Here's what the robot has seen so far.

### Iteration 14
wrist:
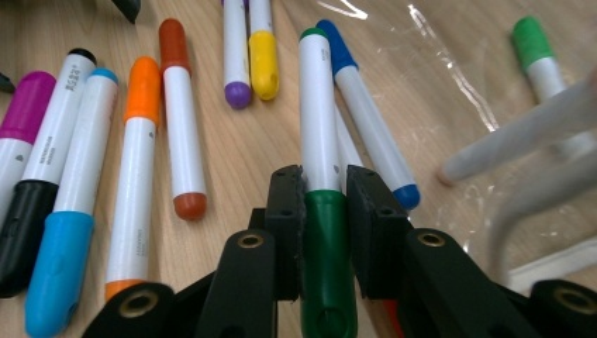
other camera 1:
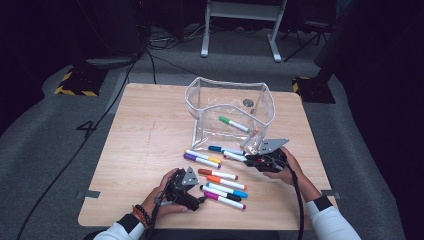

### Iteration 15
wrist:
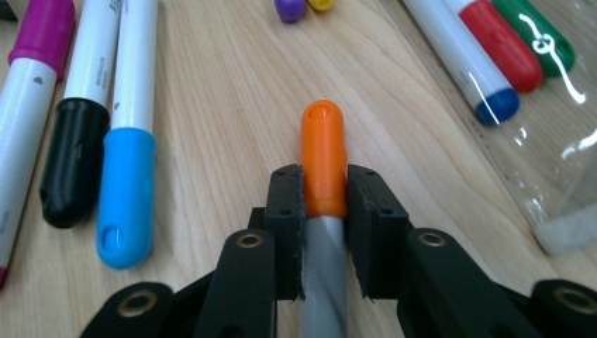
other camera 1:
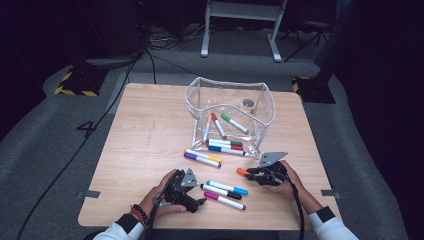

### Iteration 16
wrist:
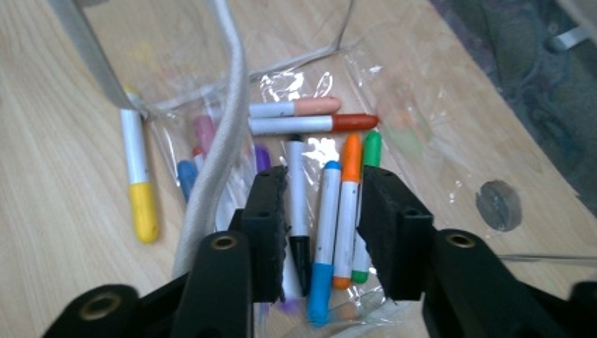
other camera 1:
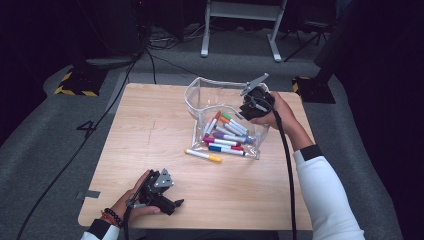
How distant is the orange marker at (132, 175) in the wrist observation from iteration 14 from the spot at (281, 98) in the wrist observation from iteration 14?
3.7 in
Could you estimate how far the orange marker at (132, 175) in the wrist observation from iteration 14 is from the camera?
5.6 in
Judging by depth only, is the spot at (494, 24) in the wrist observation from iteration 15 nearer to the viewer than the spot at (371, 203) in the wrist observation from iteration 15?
no
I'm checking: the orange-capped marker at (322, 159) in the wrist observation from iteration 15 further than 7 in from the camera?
no
